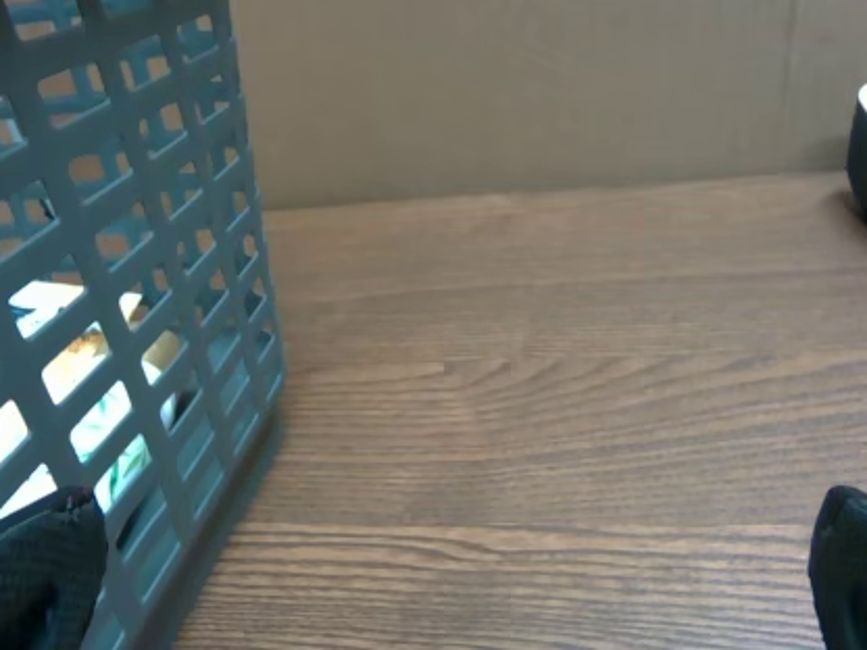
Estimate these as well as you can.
the grey plastic basket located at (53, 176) less than 30 cm from the end effector fingertips
Answer yes or no. Yes.
